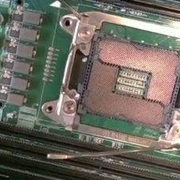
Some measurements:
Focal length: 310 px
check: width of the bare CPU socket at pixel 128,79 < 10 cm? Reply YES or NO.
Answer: YES
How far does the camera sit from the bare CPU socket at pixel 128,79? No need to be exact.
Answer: 0.19 m
